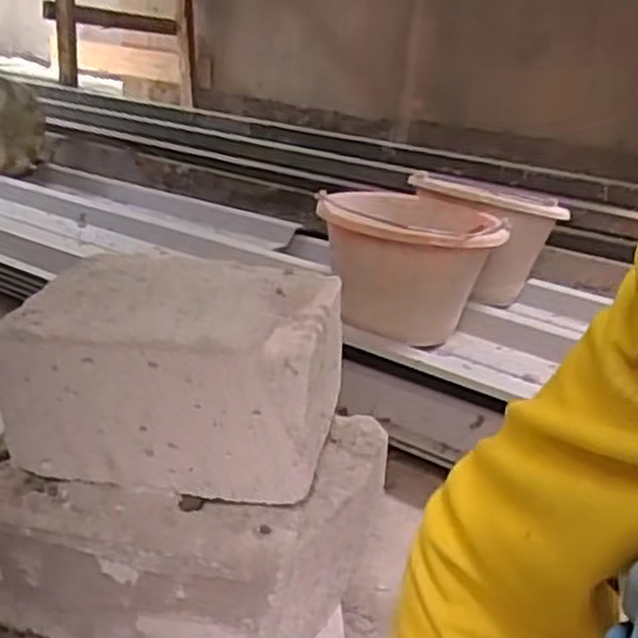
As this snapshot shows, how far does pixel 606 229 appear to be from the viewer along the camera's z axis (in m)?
1.331

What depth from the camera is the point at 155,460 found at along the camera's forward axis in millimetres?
484

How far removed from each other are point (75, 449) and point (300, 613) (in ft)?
0.579

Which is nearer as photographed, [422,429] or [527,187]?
[422,429]

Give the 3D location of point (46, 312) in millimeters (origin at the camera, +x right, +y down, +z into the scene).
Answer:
(-171, -4, 494)

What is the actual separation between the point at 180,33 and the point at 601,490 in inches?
91.35

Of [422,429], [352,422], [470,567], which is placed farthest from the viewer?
[422,429]

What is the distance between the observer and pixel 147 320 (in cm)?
47.9

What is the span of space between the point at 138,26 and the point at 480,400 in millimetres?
1848

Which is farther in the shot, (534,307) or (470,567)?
(534,307)

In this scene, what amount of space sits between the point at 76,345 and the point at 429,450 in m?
0.507

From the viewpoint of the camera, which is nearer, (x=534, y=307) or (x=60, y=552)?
(x=60, y=552)

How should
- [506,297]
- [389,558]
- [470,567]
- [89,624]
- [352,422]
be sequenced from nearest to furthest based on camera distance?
[470,567] → [89,624] → [352,422] → [389,558] → [506,297]

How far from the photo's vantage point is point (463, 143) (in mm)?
2121

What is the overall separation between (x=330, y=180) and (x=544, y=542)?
142.6 centimetres

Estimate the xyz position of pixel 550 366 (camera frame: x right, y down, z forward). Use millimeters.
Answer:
(291, 60, 982)

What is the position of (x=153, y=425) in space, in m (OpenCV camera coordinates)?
(-0.101, 0.065, 0.476)

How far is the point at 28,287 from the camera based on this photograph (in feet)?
3.969

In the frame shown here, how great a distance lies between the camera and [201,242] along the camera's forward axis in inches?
53.11

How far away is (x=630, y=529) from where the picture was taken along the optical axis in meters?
0.197

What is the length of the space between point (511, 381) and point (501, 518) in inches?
25.75

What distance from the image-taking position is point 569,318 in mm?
1131

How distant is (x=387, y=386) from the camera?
915 millimetres
